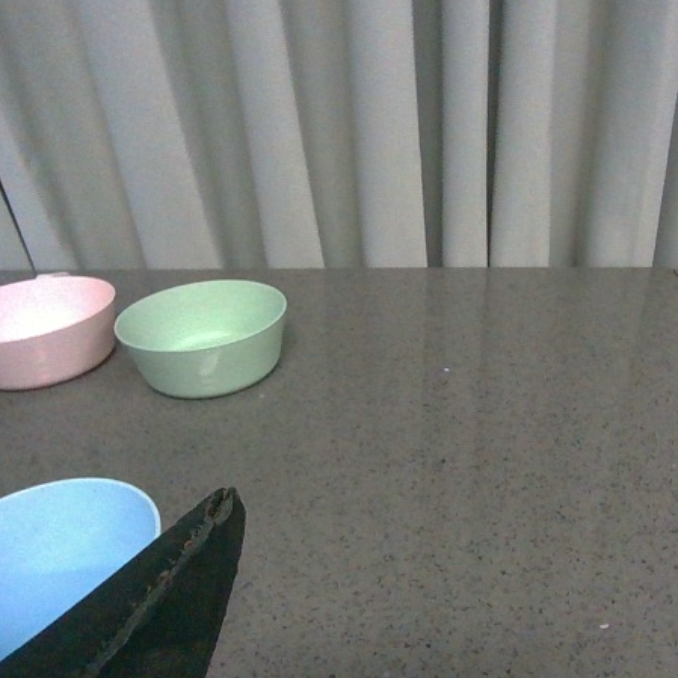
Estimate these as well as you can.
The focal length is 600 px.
Query: Viewed in portrait after a clockwise quarter-turn, does the cup at <24, 554> lie toward the bottom or top?
A. bottom
B. top
Result: B
Query: If the gripper slid straight sideways into the cup at <24, 554>, which side of the cup at <24, 554>, as the camera sees it, would take the hit, left or right?
A. left
B. right
Result: B
